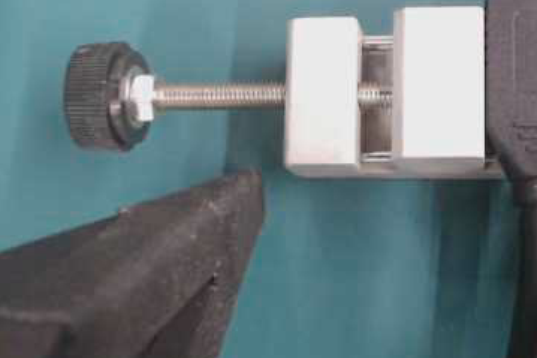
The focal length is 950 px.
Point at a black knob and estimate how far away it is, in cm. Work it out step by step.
Position in the image: (94, 108)
Edges: (104, 148), (107, 44)
Apparent size = sqrt((107 - 104)**2 + (148 - 44)**2) = 104 px
True size ~ 1.7 cm
Distance from the camera = focal length * true size / apparent size = 950 * 1.7 / 104 = 15.5 cm
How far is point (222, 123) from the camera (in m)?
0.176
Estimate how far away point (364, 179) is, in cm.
17.2
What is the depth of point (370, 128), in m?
0.160
